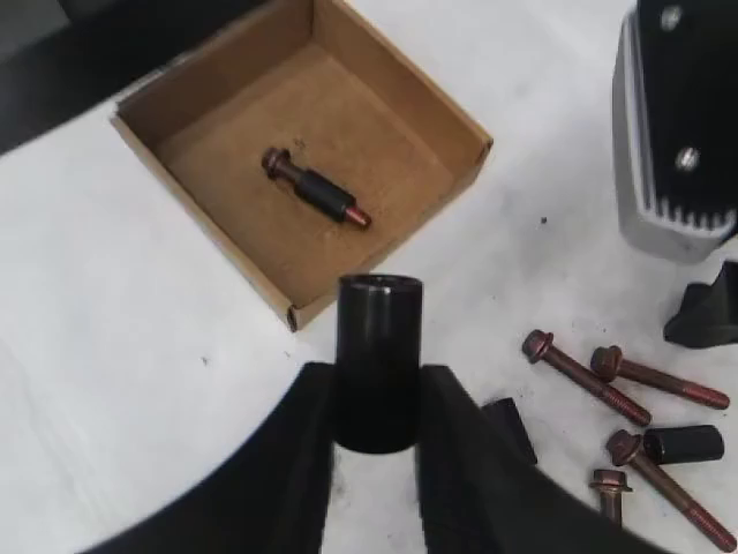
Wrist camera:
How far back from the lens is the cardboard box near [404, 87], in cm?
It's roughly 35.0 centimeters from the lens.
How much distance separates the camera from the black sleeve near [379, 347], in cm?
It's 11.0 centimeters away.
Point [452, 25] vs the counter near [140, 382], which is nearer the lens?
Closer: the counter near [140, 382]
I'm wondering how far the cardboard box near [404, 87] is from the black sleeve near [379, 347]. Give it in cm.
Best guess: 26.9 centimeters.
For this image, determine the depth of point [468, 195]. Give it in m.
I'd say 0.355 meters.
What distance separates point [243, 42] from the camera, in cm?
35.2 centimeters, roughly.
